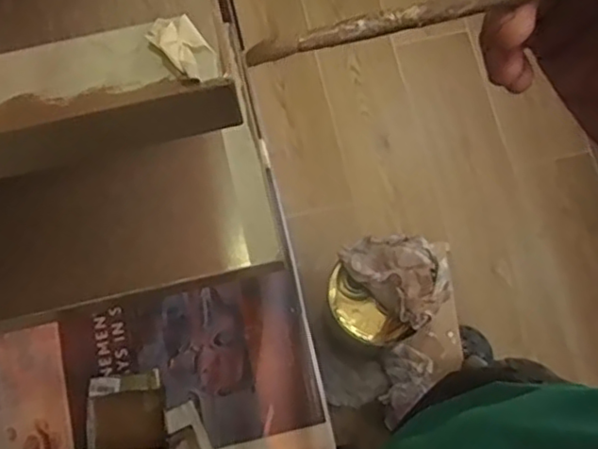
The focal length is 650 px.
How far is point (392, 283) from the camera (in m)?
0.97
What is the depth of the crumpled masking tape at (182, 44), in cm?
20.3
